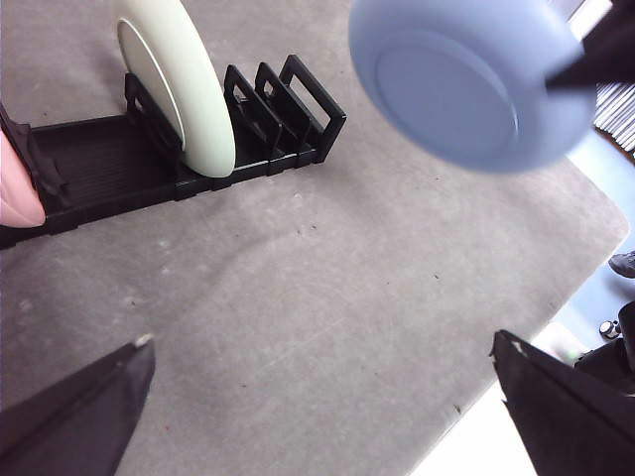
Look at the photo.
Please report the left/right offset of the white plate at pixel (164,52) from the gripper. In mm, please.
124 left
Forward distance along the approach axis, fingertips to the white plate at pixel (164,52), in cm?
26.9
